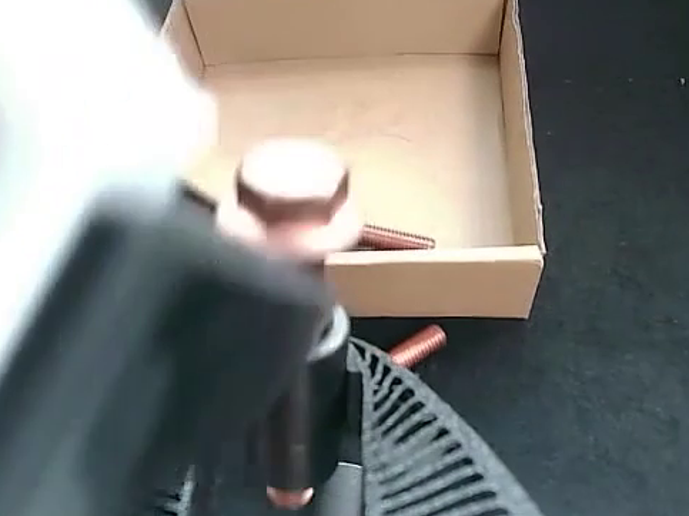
Operator: What's the depth of the cardboard box at column 448, row 281 in this frame?
a) 5.2 in
b) 3.0 in
c) 9.0 in
d) 1.7 in
Robot: c
Operator: Find the depth of the surface at column 478, row 488.
a) 3.5 in
b) 12.1 in
c) 22.4 in
d) 6.5 in
Robot: a
Operator: Report the depth value at the surface at column 499, row 2.
a) 45.9 in
b) 23.7 in
c) 12.3 in
d) 88.6 in
Robot: c
Operator: Tell me the distance from the viewpoint to the surface at column 420, row 305.
a) 9.7 in
b) 2.9 in
c) 5.3 in
d) 1.6 in
Robot: a
Operator: Which is closest to the camera between the surface at column 639, row 381 and the surface at column 331, row 14?
a) the surface at column 639, row 381
b) the surface at column 331, row 14
Robot: a
Operator: Please tell me the depth of the surface at column 497, row 224 as seen from the camera.
a) 6.2 in
b) 17.9 in
c) 30.6 in
d) 10.5 in
Robot: d
